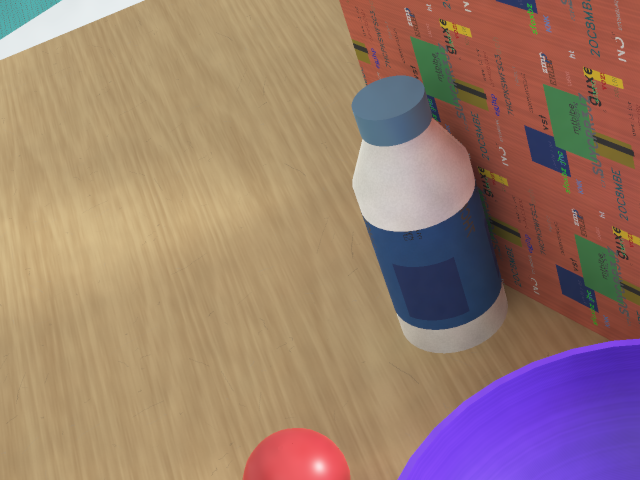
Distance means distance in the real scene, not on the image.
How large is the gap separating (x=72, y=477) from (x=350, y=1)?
0.245 metres

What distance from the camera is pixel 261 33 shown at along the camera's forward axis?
2.687ft

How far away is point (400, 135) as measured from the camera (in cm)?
48.4

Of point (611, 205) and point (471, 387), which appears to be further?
point (471, 387)

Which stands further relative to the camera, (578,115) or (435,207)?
(435,207)

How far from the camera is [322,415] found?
1.773 ft

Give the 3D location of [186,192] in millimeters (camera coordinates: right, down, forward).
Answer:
(-76, -27, 702)

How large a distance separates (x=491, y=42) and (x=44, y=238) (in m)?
0.341

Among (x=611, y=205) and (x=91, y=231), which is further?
(x=91, y=231)

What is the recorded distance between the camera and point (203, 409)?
1.852 feet

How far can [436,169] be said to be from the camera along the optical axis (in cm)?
49.3

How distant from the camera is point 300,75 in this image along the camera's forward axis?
764 millimetres

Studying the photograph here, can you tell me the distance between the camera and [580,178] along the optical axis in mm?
468

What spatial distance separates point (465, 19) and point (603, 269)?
0.116m

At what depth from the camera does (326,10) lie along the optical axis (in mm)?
817

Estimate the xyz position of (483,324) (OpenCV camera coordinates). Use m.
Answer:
(0.072, 0.037, 0.541)

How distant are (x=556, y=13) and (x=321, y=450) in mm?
186
